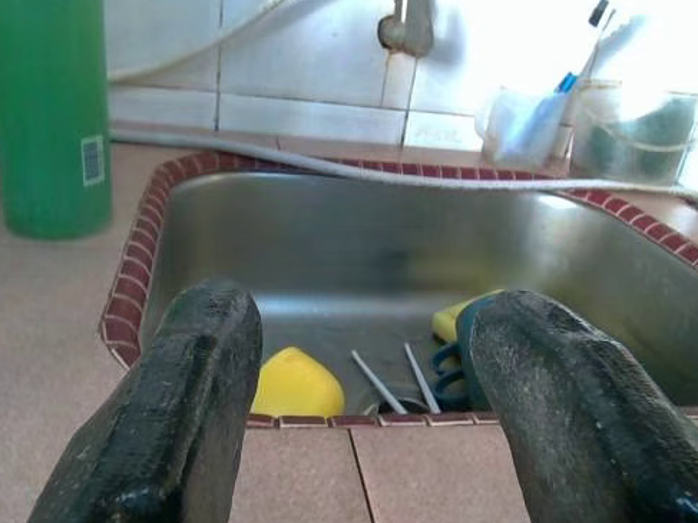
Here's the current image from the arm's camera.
nearest to cam (the point at column 386, row 341|the point at column 185, row 391)	point at column 185, row 391
farther from camera (the point at column 199, row 430 vs the point at column 144, row 317)	point at column 144, row 317
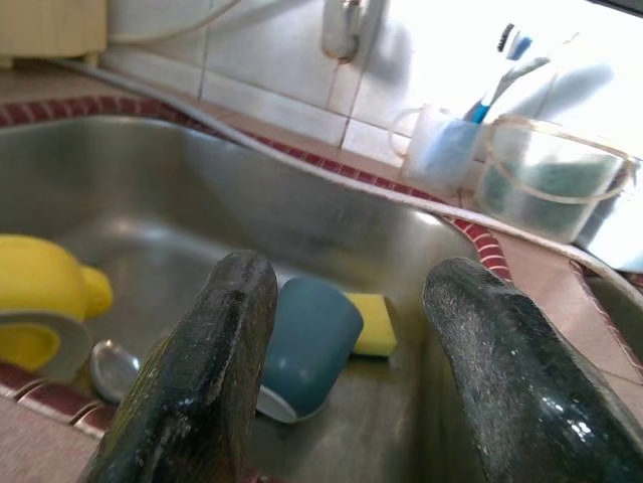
nearest to cam (the point at column 229, row 240|the point at column 467, row 392)	point at column 467, row 392
farther from camera (the point at column 8, row 349 vs the point at column 302, row 134)	point at column 302, row 134
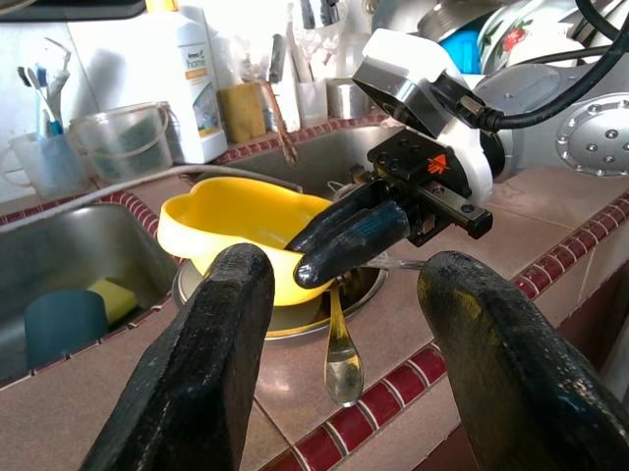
nearest to cam (the point at column 342, row 80|the point at column 533, row 90)	point at column 533, row 90
farther from camera (the point at column 38, row 357 vs the point at column 536, row 16)	point at column 536, row 16
